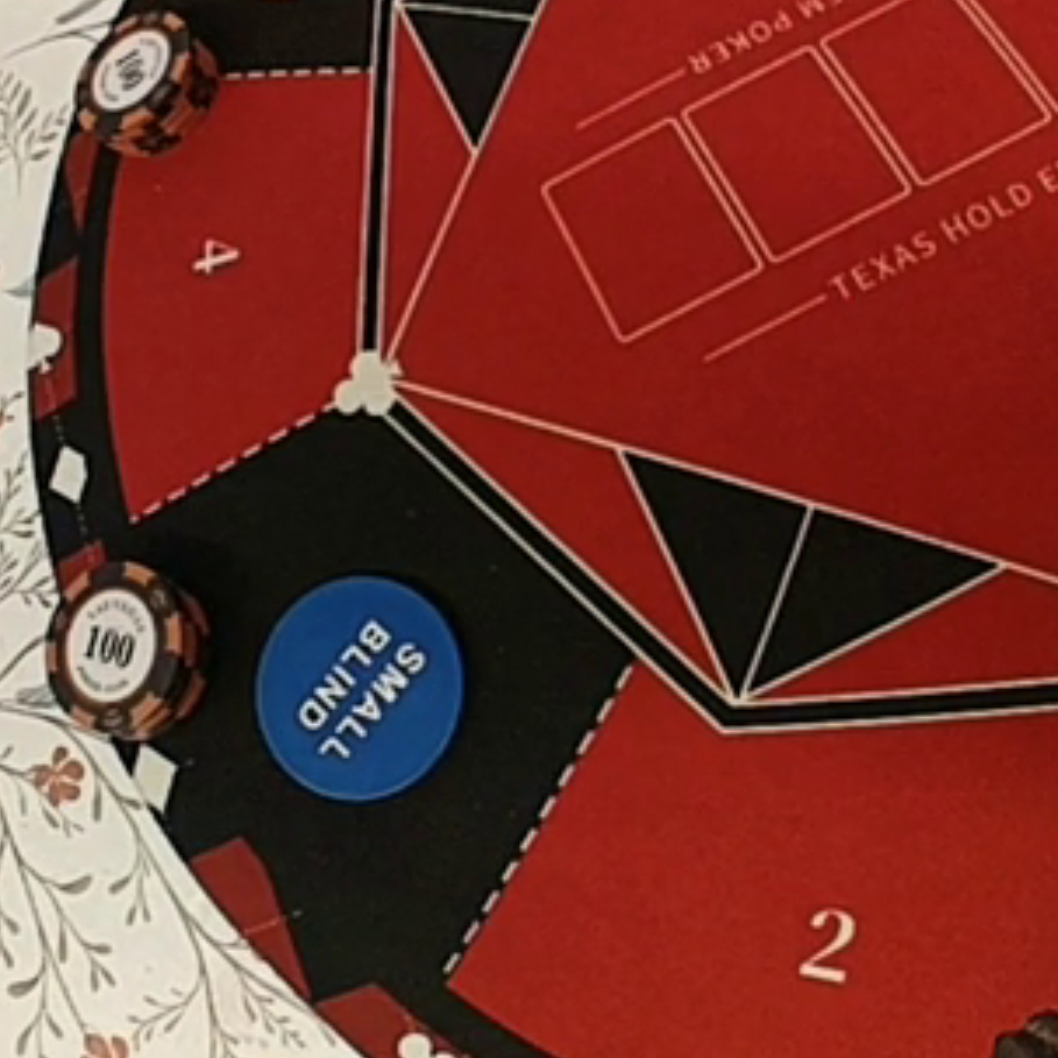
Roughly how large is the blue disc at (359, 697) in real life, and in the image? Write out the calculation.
Real size ≈ 4.8 cm
Endpoints: (359, 577), (359, 801)
Apparent size = 801 - 577 = 224 px
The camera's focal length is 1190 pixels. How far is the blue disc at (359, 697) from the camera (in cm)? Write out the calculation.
Depth = focal length * real size / apparent size = 1190 * 4.8 / 224 = 25.5 cm
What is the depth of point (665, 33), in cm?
26.9
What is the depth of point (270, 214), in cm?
29.7
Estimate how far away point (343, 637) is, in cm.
25.6
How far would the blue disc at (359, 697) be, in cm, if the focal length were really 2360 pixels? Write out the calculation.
Depth = focal length * real size / apparent size = 2360 * 4.8 / 224 = 50.6 cm
